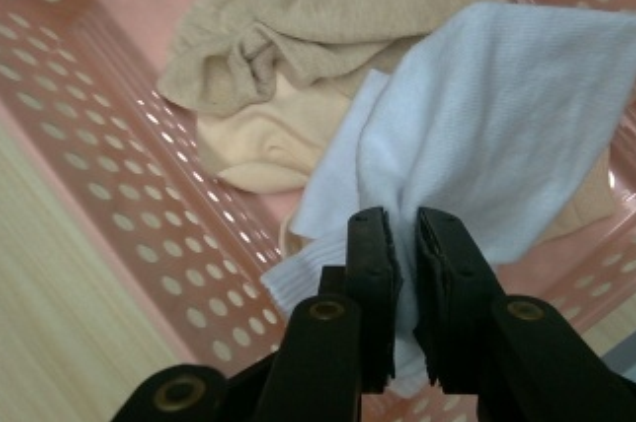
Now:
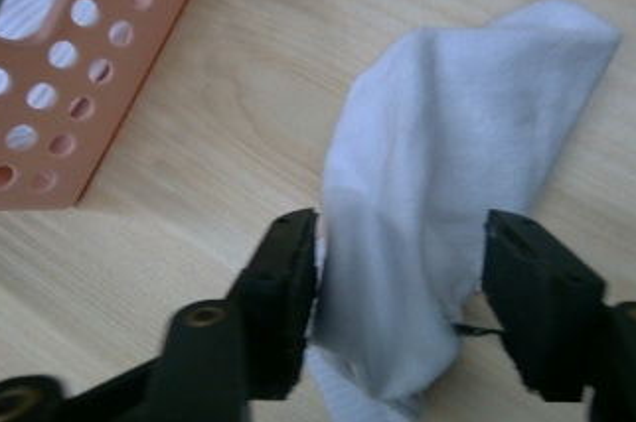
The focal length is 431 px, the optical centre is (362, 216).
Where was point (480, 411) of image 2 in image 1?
out of view
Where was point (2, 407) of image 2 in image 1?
on the gripper
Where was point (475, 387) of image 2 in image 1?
out of view
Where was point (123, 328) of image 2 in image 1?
out of view
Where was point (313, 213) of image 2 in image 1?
on the gripper
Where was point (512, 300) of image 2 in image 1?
on the gripper
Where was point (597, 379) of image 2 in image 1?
on the gripper
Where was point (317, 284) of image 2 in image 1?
on the gripper
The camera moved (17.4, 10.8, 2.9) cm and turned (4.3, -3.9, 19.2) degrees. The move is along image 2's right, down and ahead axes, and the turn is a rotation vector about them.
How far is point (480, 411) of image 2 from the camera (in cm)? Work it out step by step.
In image 1: out of view, so can't triangulate
Depth: about 14.7 cm
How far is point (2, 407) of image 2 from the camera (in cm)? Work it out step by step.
In image 1: it moves with the camera, so can't triangulate
Depth: about 5.1 cm
